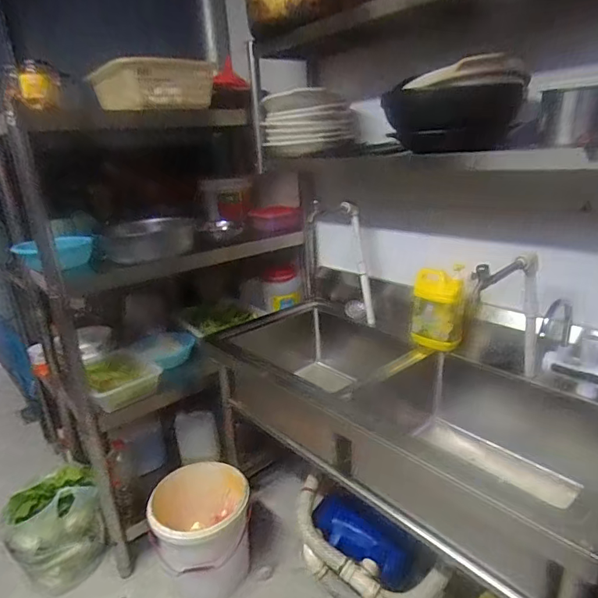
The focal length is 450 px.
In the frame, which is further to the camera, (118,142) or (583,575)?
(118,142)

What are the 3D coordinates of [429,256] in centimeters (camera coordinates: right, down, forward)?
(40.8, -13.2, 139.7)

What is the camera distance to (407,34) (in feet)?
3.571

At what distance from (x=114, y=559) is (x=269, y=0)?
1738 mm

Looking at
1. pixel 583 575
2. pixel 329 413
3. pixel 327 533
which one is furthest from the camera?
pixel 327 533

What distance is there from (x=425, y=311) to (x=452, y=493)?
1.880 ft

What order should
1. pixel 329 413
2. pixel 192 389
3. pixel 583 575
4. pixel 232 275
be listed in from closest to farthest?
1. pixel 583 575
2. pixel 329 413
3. pixel 192 389
4. pixel 232 275

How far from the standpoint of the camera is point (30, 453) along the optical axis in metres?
2.328

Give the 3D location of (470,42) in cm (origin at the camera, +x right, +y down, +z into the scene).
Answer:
(44.4, -66.6, 115.5)

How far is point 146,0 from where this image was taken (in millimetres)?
1499

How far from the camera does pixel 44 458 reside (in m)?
2.361

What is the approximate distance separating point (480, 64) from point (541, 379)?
2.449 ft

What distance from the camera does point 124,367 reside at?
5.066ft

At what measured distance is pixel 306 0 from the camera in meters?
1.065

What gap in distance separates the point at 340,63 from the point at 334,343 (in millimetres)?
945

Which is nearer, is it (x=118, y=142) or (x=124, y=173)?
(x=118, y=142)

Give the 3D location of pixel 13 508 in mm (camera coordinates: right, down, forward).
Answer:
(-892, 655, 1390)

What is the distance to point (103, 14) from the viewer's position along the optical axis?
5.171ft

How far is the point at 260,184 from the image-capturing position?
1716 mm

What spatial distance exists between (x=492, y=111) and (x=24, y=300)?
5.814 ft

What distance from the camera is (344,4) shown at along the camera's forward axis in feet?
3.418

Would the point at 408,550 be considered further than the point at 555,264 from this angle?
Yes

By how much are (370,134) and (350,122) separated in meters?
0.101
